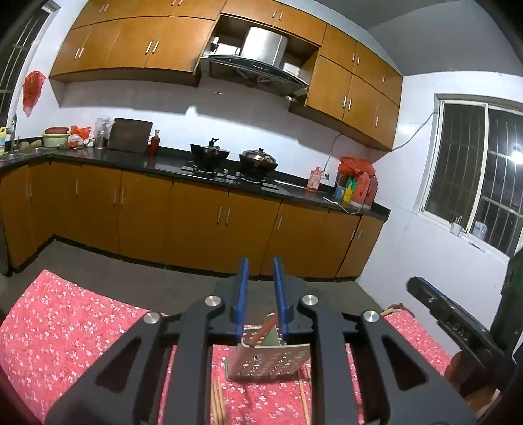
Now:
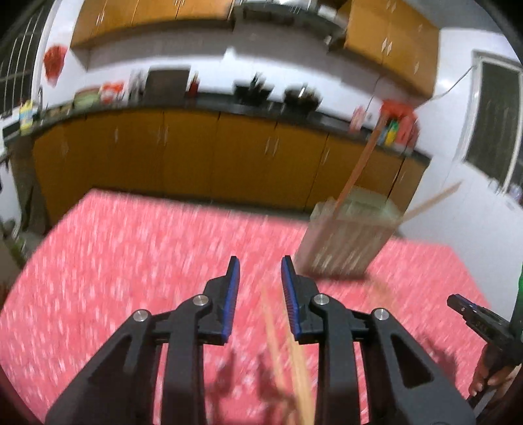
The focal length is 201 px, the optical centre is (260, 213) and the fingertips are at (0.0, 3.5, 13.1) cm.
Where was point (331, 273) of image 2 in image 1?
[259, 377]
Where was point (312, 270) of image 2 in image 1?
[239, 376]
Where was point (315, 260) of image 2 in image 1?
[240, 371]
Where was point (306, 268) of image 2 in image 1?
[232, 375]
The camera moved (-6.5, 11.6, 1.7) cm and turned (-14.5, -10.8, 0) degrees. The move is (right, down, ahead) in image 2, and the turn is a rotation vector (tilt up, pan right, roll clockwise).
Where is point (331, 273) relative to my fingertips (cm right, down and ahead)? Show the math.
Match in image 1: (259, 377)
Lens distortion: too large to triangulate
Depth by eye ~ 32.0 cm
Right of the camera ~ 12.1 cm
Down from the camera ~ 10.3 cm
From the fingertips = (right, down, depth) - fingertips = (12.1, 10.3, 32.0) - (0.0, 3.5, 13.1) = (12.1, 6.8, 18.9) cm
Would the fingertips close on that exact spot? no
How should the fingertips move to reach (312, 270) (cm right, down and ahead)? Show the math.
Match in image 1: (239, 376)
Lens distortion: too large to triangulate
Depth by eye ~ 31.5 cm
Right of the camera ~ 8.5 cm
Down from the camera ~ 9.4 cm
From the fingertips = (right, down, depth) - fingertips = (8.5, 9.4, 31.5) - (0.0, 3.5, 13.1) = (8.5, 5.9, 18.4) cm
Would the fingertips close on that exact spot? no
